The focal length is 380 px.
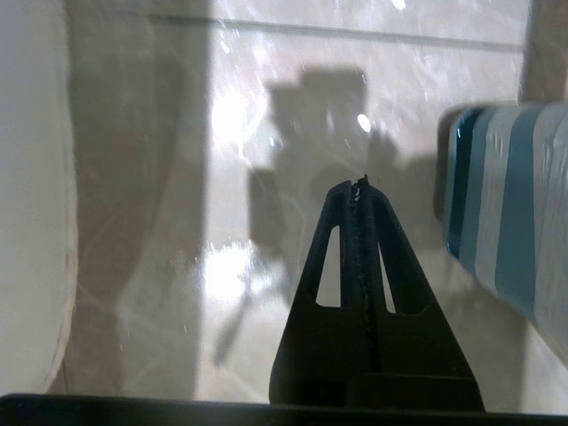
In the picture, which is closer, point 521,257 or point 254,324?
point 521,257

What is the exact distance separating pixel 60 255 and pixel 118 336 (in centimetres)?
6.5

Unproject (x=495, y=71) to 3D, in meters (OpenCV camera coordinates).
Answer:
(0.159, -0.106, 0.273)

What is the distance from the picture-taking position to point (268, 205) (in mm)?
260

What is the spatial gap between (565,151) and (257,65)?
192 millimetres

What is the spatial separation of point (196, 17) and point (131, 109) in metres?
0.07

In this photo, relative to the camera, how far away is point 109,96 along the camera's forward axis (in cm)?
25.7

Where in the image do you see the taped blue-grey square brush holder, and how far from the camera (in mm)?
(564, 231), 150 mm

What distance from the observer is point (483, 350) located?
27.2cm

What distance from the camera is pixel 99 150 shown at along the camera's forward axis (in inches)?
10.00

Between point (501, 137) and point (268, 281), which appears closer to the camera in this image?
point (501, 137)

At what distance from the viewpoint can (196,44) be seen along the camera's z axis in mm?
258

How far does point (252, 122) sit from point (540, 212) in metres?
0.18

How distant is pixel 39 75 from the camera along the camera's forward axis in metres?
0.24

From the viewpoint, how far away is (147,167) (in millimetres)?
256

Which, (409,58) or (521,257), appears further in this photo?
(409,58)

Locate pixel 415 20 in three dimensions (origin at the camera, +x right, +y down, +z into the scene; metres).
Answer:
(0.093, -0.136, 0.261)

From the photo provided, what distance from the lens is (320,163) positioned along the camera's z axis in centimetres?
26.7
